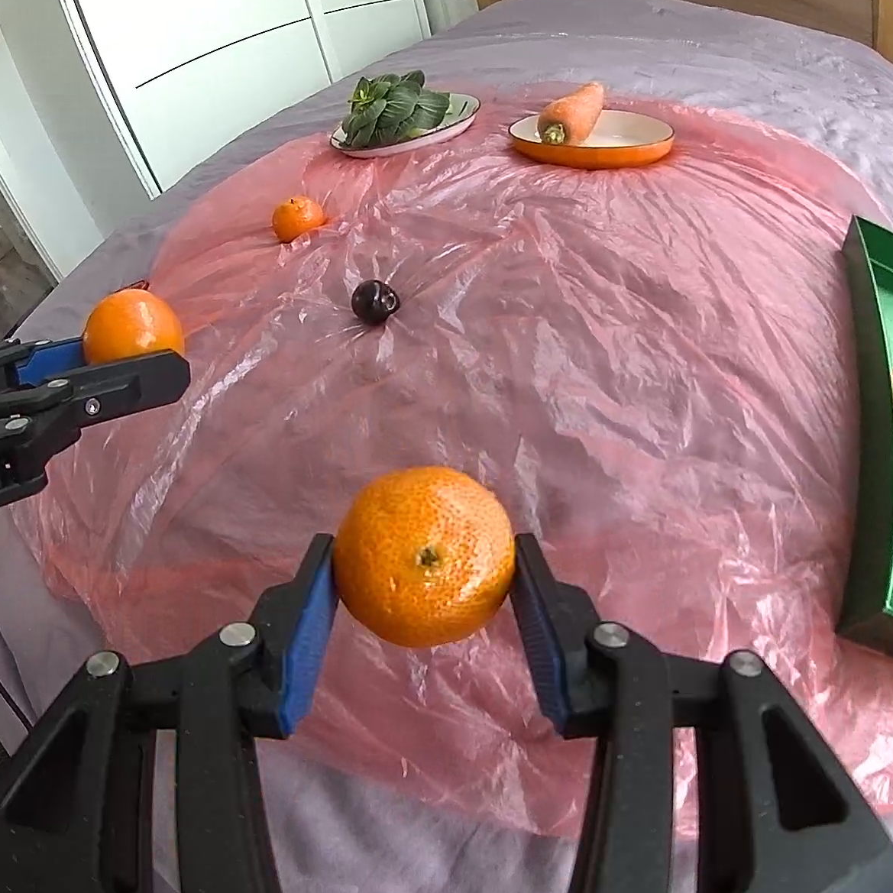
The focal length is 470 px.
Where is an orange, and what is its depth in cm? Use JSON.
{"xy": [426, 539], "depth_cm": 9.9}
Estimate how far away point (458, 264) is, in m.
0.28
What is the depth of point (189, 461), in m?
0.24
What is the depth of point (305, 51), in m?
1.06
